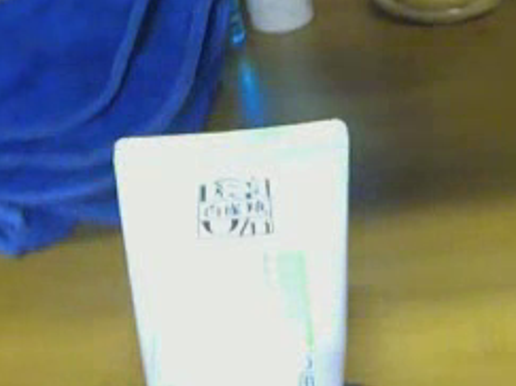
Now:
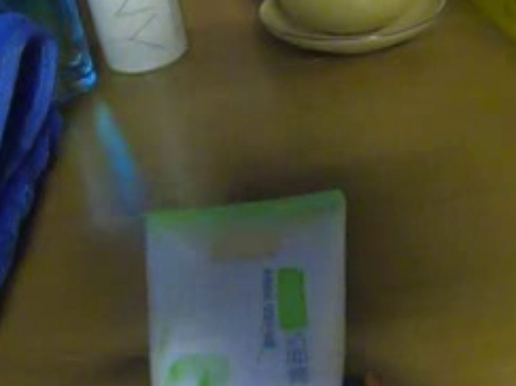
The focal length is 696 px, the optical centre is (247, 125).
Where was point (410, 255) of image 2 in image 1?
[467, 150]
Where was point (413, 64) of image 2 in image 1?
[483, 32]
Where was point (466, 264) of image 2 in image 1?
[503, 157]
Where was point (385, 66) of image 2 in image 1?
[463, 33]
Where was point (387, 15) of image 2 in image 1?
out of view
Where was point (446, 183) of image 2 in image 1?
[497, 109]
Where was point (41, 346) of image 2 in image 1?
hidden
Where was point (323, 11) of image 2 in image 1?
out of view
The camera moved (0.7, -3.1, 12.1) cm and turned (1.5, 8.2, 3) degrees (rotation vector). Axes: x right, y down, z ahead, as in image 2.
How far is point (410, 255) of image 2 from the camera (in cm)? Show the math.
In image 1: (467, 150)
Lens distortion: too large to triangulate
Estimated depth: about 22.2 cm
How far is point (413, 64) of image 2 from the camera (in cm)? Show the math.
In image 1: (483, 32)
Lens distortion: too large to triangulate
Estimated depth: about 33.5 cm
